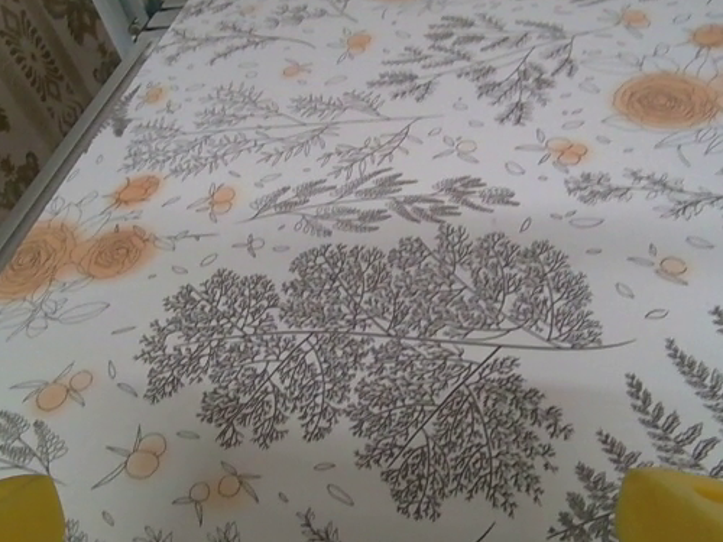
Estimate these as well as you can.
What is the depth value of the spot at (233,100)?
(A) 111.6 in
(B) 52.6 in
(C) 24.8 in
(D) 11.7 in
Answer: D
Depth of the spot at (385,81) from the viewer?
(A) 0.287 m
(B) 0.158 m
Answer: A
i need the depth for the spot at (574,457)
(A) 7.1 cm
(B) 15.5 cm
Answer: B
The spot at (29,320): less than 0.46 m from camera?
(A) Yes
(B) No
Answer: A
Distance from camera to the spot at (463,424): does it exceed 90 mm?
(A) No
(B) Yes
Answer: B
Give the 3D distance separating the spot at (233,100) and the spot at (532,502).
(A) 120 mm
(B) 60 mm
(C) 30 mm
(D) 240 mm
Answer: D
